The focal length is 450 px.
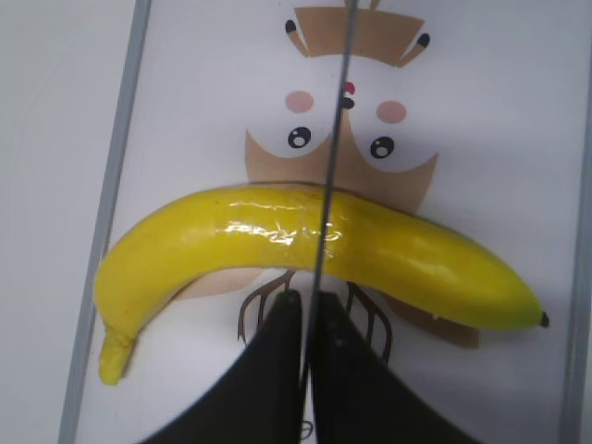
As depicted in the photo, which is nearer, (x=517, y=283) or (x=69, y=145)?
(x=517, y=283)

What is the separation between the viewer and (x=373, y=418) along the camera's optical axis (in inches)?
2.62

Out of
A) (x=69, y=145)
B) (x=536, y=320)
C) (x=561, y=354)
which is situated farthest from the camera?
(x=69, y=145)

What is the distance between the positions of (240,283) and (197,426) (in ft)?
0.476

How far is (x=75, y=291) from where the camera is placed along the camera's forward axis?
21.8 cm

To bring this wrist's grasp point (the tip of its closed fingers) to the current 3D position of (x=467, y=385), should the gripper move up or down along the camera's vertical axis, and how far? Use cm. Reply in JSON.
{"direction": "down", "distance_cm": 4.4}

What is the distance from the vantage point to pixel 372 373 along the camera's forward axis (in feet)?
0.264

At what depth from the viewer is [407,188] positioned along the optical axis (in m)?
0.202

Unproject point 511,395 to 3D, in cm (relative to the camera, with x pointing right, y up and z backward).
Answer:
(9.1, -8.0, -19.6)

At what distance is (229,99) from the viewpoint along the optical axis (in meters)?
0.211

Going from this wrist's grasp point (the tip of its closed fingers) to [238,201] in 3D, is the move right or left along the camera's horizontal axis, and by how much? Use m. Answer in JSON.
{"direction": "left", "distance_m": 0.027}

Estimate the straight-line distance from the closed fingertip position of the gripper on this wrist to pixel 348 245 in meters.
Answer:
0.059

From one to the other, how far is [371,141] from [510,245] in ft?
0.245

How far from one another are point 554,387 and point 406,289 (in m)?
0.085

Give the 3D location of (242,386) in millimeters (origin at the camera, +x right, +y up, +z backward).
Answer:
(-9, -29, -76)

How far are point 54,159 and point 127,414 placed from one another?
4.96 inches

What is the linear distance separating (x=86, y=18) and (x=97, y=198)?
3.46 inches

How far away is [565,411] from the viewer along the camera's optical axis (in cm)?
19.4

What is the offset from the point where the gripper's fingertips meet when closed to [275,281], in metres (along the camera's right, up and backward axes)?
(-0.013, -0.001, -0.086)

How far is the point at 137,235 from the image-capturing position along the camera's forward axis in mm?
181

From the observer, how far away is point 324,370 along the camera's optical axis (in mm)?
89

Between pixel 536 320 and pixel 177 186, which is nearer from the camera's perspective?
pixel 536 320

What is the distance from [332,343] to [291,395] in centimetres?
1.7

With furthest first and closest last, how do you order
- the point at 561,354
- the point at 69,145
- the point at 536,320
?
the point at 69,145, the point at 561,354, the point at 536,320

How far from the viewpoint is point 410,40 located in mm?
204

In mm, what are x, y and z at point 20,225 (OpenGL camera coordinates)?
(-136, -8, -223)

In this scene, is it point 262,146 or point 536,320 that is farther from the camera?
point 262,146
